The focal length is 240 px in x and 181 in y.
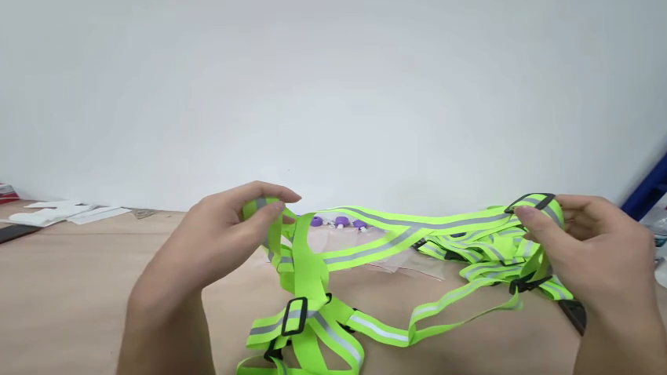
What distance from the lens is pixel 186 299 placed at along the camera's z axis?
0.551ft

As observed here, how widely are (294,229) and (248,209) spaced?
0.081m

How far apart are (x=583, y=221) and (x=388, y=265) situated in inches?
14.71

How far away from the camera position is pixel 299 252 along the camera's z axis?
0.294 meters

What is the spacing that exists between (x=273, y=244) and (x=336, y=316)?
0.783ft

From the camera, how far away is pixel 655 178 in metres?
0.553

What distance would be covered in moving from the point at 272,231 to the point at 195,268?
0.313 feet

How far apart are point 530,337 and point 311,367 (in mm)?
338

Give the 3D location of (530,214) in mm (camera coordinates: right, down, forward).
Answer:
(172, 31, 199)

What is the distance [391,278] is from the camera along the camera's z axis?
18.42 inches

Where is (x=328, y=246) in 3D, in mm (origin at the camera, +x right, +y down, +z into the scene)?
(-11, 192, 579)

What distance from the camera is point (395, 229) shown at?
309 mm

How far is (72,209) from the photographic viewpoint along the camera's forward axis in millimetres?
796

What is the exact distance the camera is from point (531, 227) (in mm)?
195

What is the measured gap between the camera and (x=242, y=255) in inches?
7.42

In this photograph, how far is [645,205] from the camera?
0.572 m

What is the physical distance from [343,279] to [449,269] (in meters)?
0.243

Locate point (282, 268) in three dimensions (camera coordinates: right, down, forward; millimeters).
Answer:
(-59, 126, 280)
